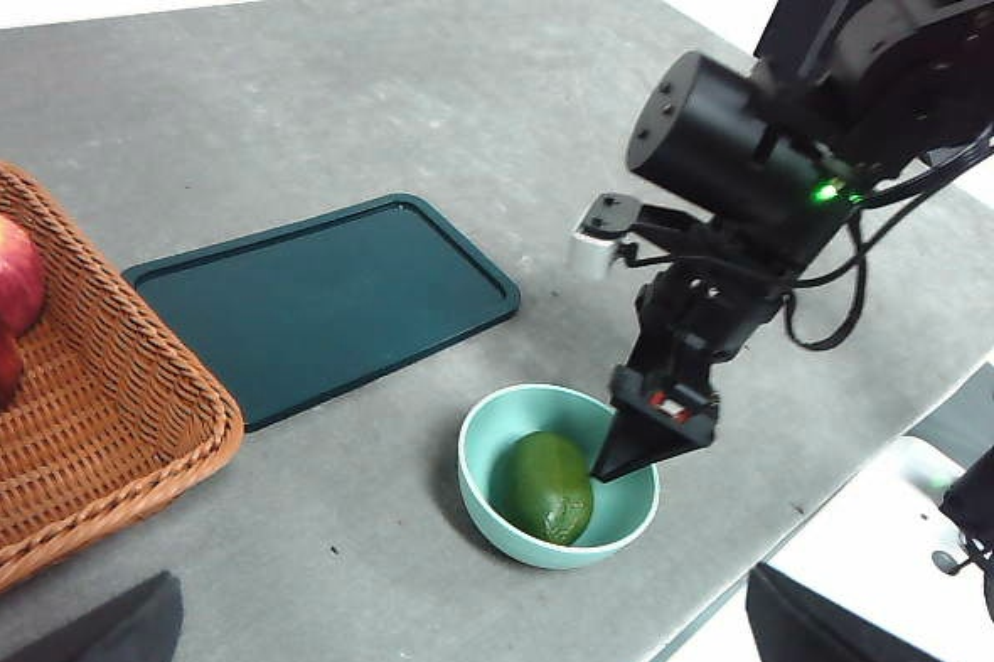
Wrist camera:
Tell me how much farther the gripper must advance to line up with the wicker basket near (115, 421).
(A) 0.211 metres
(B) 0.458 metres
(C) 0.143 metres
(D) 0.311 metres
(D)

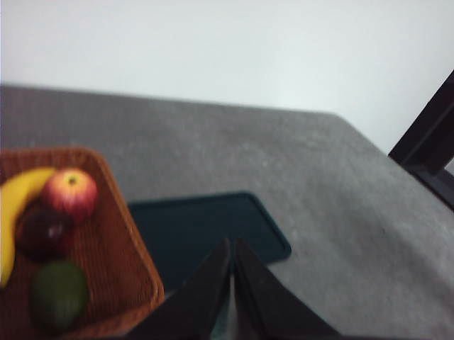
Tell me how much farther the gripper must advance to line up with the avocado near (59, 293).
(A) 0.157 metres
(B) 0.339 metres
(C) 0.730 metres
(A)

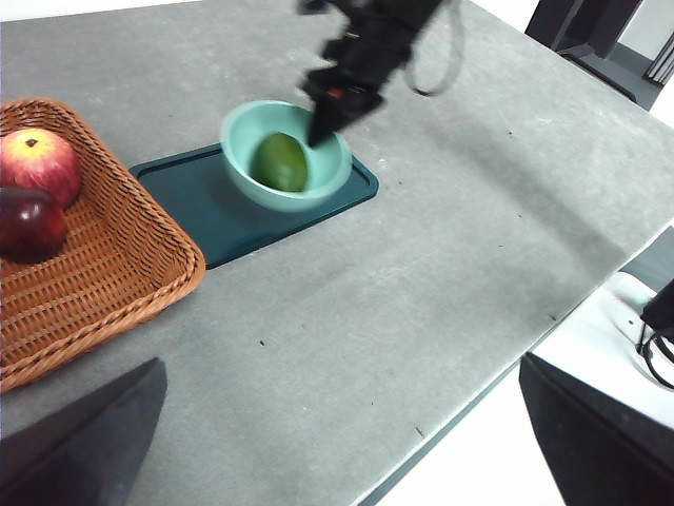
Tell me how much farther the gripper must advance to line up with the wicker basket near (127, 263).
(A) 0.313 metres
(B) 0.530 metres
(A)

